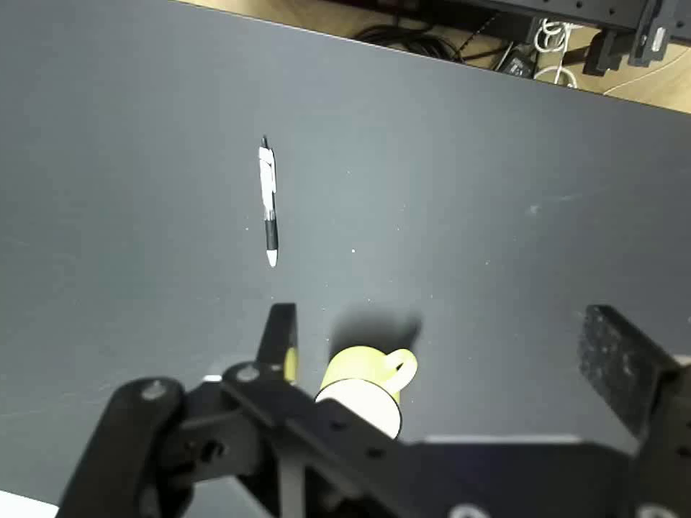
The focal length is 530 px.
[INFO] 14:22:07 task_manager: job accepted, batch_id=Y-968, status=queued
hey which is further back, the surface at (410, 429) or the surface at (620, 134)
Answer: the surface at (410, 429)
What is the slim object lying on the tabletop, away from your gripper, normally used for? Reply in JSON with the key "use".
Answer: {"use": "writing"}
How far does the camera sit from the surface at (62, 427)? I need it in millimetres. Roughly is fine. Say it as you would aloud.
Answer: seven hundred thirteen millimetres
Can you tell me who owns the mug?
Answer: No, the photo can't show that
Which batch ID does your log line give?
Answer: Y-968
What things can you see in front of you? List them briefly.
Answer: A pen, a yellow mug, a grey tabletop, some cables
